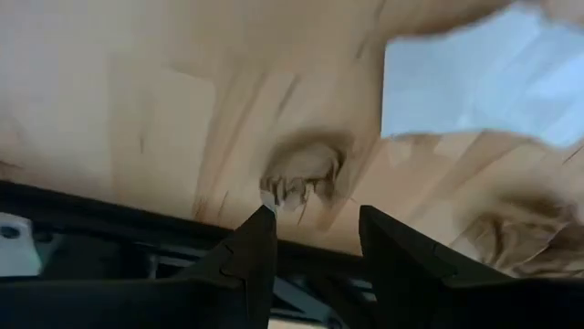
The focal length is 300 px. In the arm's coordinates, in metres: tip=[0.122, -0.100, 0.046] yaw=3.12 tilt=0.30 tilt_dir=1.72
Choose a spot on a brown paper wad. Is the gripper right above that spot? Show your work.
Brown paper wad: at (306, 172)
Going straight down, the gripper lands at: (308, 143)
Gap right in the image ≈ -0.001 m
Gap up in the image ≈ -0.017 m
Image right, in the arm's axes = (cos(yaw), sin(yaw)) = (cos(3.12), sin(3.12)) = (-1.000, 0.022)
Image up, in the arm's axes = (-sin(yaw), cos(yaw)) = (-0.022, -1.000)
Move = gap right * image right + gap up * image up = -0.001 * (-1.000, 0.022) + (-0.017) * (-0.022, -1.000) = (0.001, 0.017) m
Target = tip + move = (0.122, -0.100) + (0.001, 0.017) = (0.123, -0.083) m
Length of the move = sqrt(0.001^2 + 0.017^2) = 0.017 m
Lined up (within 0.02 m)? 0.017 < 0.02, so yes
